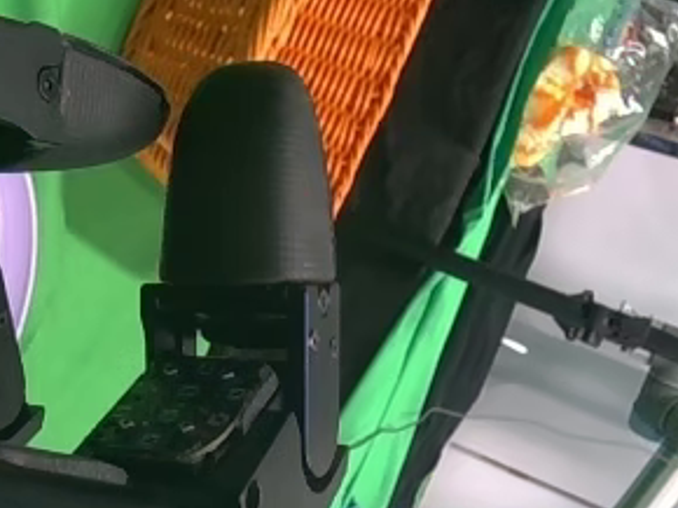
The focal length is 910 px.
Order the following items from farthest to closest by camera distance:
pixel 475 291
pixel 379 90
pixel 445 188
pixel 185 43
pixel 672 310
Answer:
pixel 672 310 > pixel 475 291 > pixel 445 188 > pixel 379 90 > pixel 185 43

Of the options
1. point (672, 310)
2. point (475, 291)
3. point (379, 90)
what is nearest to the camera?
point (379, 90)

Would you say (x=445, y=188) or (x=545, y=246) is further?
(x=545, y=246)

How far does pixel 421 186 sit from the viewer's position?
97.2cm

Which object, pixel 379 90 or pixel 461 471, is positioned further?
pixel 461 471

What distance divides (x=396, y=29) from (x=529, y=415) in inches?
51.12

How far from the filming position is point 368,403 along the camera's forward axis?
931 mm

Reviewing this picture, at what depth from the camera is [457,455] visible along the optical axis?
190.8 centimetres

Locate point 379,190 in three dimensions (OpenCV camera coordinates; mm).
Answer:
(40, -65, 975)

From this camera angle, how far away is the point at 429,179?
973 millimetres

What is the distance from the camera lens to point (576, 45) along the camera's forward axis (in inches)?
40.83

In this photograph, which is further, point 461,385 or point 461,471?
point 461,471

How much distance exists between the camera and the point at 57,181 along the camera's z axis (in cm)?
41.2

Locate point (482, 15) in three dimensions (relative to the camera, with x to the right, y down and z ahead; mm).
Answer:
(150, -254, 1019)

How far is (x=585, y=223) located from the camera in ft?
6.23

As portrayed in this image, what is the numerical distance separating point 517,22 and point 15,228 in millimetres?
754

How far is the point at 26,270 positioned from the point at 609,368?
1408 millimetres

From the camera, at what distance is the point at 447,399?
49.29 inches

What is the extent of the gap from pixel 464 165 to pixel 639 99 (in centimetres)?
23.0

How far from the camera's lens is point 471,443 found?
6.255 ft

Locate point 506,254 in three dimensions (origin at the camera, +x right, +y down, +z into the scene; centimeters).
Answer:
(21.1, 0.1, 122.0)

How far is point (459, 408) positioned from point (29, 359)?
981mm

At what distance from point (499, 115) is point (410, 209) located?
5.53 inches
